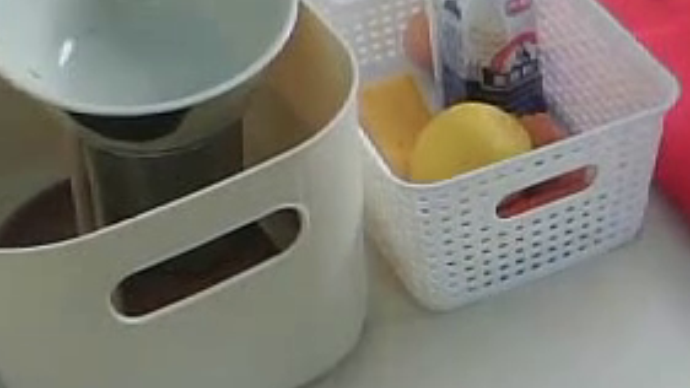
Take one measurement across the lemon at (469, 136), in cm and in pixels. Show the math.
Real size ~ 5.4 cm
Opposite edges: (411, 156), (516, 120)
Size in pixels = sqrt((516 - 411)**2 + (156 - 120)**2) = 111 px
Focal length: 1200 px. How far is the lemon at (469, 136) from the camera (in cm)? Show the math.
Distance = focal length * real size / size in pixels = 1200 * 5.4 / 111 = 58.4 cm
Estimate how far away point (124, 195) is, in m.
0.53
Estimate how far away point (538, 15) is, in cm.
64.5
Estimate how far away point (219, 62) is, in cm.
51.5
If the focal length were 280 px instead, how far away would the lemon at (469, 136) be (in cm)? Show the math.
Distance = focal length * real size / size in pixels = 280 * 5.4 / 111 = 13.6 cm
